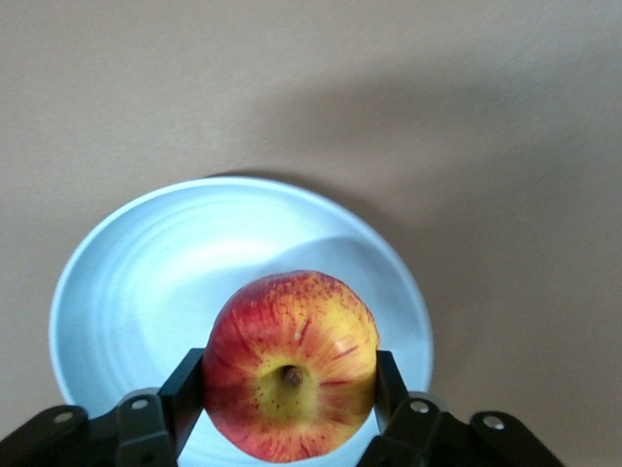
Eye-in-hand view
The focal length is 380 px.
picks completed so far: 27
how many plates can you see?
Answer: there's just one plate.
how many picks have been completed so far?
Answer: 27 picks have been completed so far.
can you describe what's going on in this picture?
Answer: a red and yellow apple sits between the two black fingers of a gripper, over a light blue plate. the plate is on a plain beige surface, with soft shadows off to the right.
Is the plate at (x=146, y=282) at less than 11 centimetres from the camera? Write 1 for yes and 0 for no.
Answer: 0
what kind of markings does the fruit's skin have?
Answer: it has red streaks and blotches over a yellow background, with some tiny speckles near the stem.
